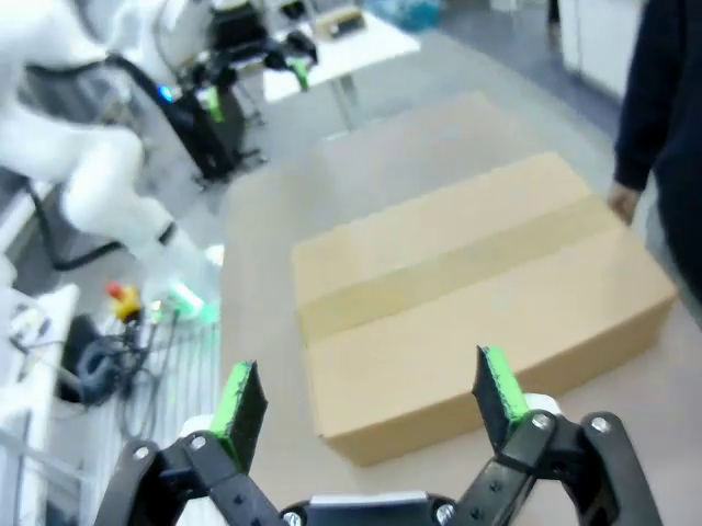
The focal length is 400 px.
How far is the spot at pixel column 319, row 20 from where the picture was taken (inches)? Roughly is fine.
about 62 in

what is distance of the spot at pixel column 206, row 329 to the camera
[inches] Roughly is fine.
about 30 in

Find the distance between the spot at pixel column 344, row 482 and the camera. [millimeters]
about 379 mm

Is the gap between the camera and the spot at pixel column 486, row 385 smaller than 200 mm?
yes

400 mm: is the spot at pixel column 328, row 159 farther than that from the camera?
yes

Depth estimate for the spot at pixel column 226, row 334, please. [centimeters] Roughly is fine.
about 57 cm

